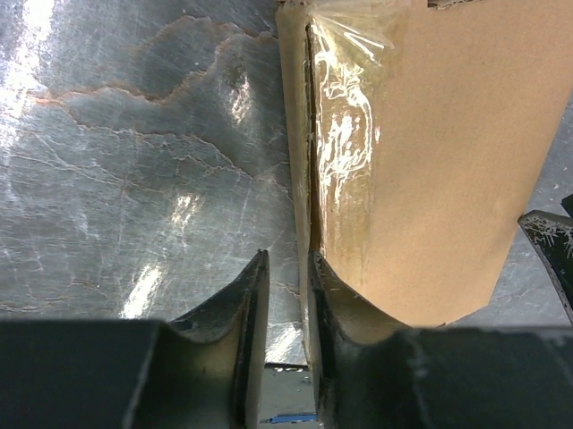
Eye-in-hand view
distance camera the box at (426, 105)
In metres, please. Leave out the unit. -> 0.146
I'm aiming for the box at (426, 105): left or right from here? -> right
